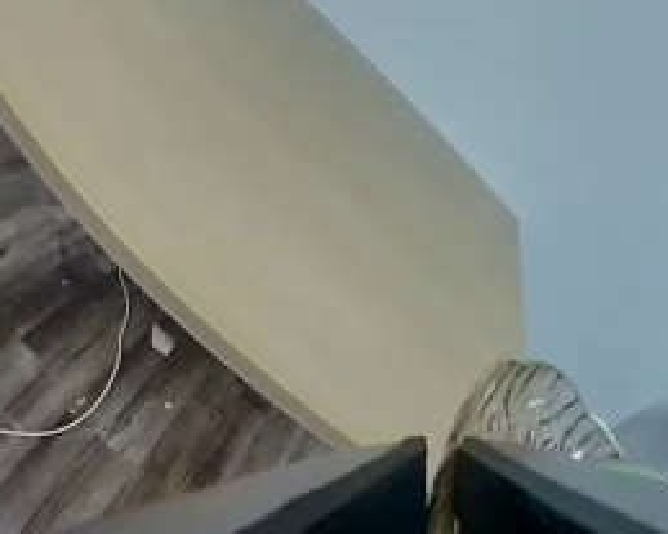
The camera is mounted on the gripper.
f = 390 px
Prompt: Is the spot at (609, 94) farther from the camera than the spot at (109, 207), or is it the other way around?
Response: spot at (609, 94)

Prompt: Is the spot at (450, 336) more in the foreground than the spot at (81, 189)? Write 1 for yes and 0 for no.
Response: 0

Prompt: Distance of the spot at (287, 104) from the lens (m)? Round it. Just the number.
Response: 0.60

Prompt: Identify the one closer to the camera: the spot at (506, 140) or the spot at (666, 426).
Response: spot at (506, 140)

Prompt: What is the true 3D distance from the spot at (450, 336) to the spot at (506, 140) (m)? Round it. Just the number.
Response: 0.78

